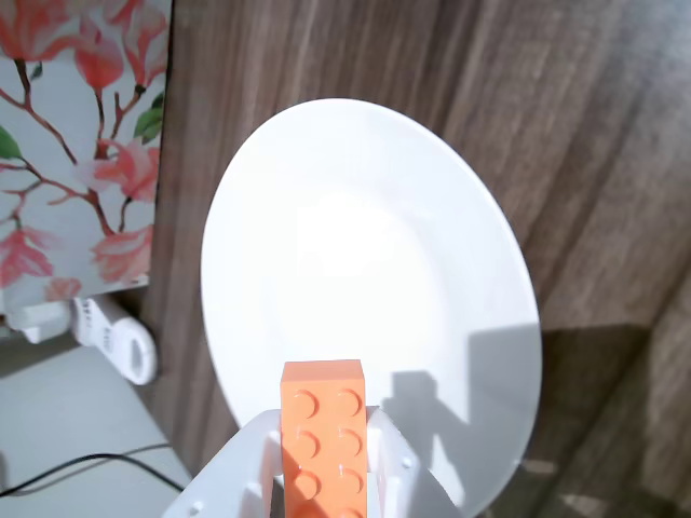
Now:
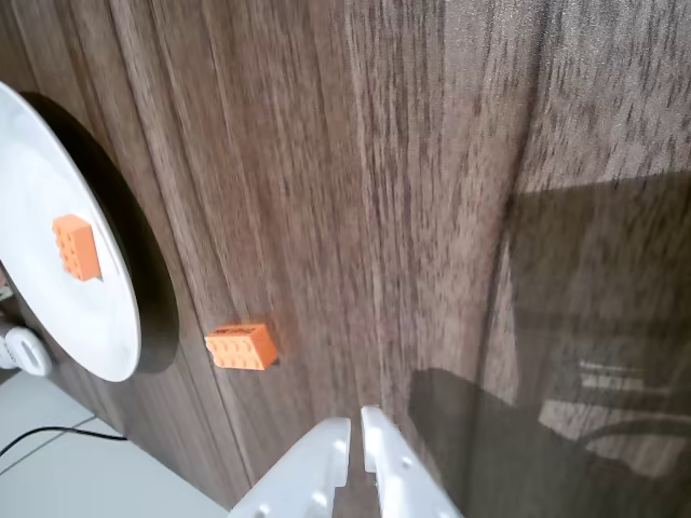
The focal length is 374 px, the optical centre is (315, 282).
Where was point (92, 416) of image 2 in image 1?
[164, 442]
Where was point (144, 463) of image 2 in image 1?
out of view
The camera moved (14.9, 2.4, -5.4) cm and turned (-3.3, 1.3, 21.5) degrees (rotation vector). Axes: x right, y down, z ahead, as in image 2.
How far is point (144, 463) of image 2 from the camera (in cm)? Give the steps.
In image 1: out of view, so can't triangulate
Estimated depth ≈ 34.8 cm
